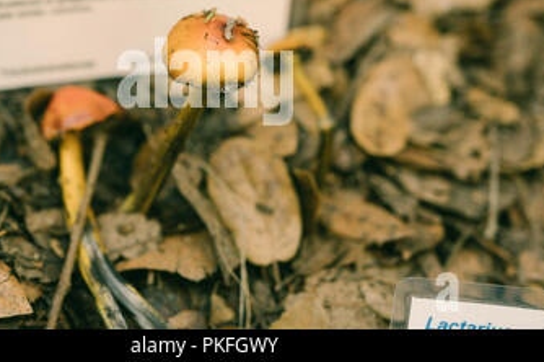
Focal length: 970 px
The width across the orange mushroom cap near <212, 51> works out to 2 centimetres.
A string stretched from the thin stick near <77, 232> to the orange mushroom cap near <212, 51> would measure 7 centimetres.
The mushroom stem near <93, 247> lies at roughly 28 centimetres from the camera.
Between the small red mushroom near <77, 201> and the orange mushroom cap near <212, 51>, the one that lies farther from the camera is the small red mushroom.
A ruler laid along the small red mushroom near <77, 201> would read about 7 centimetres.
